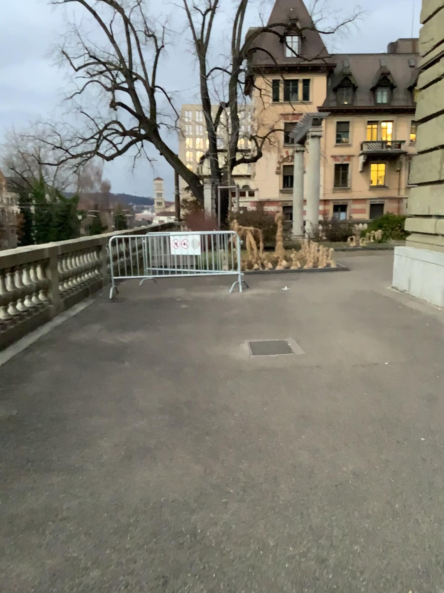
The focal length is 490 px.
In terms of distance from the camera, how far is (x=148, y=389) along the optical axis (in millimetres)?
4277

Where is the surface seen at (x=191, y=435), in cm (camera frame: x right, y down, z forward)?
(-20, 98, 333)

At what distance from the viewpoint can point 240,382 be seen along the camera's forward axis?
14.3 feet

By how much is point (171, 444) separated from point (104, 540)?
0.96 meters

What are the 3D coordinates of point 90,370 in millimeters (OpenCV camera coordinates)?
(-1290, 793, 4840)

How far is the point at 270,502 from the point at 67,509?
105 cm

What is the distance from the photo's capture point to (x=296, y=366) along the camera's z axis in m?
4.72

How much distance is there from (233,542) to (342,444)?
112 centimetres

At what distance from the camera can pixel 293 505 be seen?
247 cm

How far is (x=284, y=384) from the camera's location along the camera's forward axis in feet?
13.9

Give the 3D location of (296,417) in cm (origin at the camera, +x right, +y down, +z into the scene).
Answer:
(54, 92, 355)

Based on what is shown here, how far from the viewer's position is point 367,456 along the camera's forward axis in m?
2.92

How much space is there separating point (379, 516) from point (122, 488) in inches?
52.9

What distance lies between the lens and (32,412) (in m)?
3.85

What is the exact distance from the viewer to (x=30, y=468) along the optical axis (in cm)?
298

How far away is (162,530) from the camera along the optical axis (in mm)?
2326
